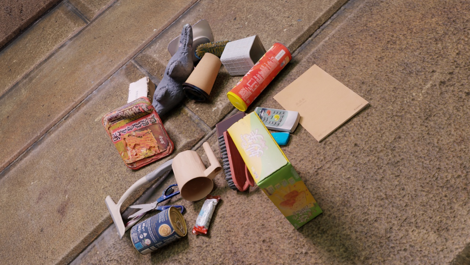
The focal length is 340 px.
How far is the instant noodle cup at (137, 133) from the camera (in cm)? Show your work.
Opposite edges: (122, 105), (152, 162)
Physical size across the view ≈ 18.9 cm
Size in pixels = √((152 − 122)² + (162 − 105)²) = 64 px
Depth = focal length × physical size / size in pixels = 340 × 18.9 / 64 = 100.4 cm
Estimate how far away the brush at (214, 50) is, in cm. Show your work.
Opposite edges: (195, 55), (229, 40)
Physical size across the view ≈ 12.6 cm
Size in pixels = √((229 − 195)² + (55 − 40)²) = 37 px
Depth = focal length × physical size / size in pixels = 340 × 12.6 / 37 = 115.8 cm
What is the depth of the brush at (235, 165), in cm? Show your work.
Opposite edges: (219, 138), (246, 190)
Physical size across the view ≈ 14.1 cm
Size in pixels = √((246 − 219)² + (190 − 138)²) = 59 px
Depth = focal length × physical size / size in pixels = 340 × 14.1 / 59 = 81.3 cm
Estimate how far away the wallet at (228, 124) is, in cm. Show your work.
Opposite edges: (245, 113), (218, 140)
Physical size across the view ≈ 10.4 cm
Size in pixels = √((245 − 218)² + (140 − 113)²) = 38 px
Depth = focal length × physical size / size in pixels = 340 × 10.4 / 38 = 93.1 cm
